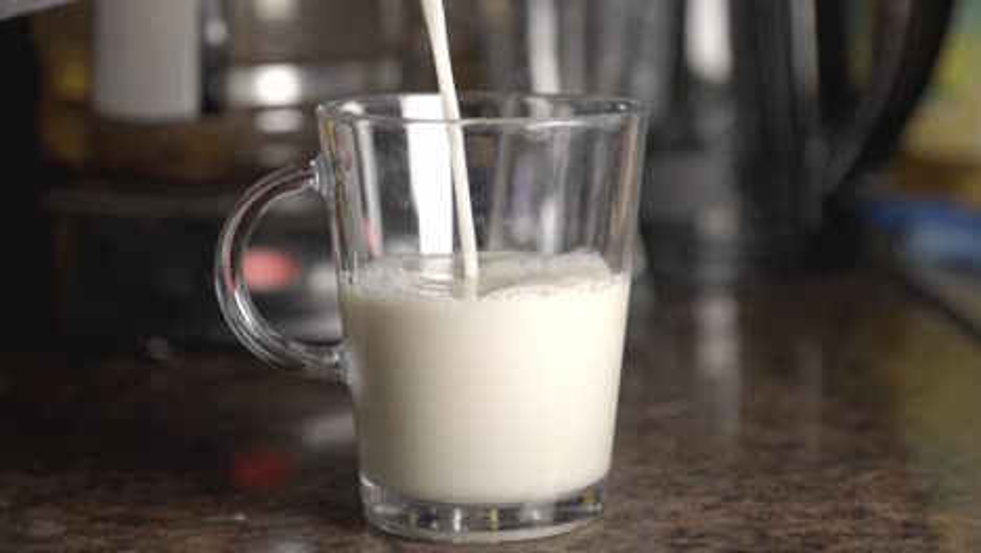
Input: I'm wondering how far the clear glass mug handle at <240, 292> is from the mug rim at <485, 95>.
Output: 8.0 centimetres
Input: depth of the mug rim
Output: 71.9 centimetres
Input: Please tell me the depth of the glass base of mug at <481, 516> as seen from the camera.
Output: 68.5 centimetres
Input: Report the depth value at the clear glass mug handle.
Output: 71.4 centimetres
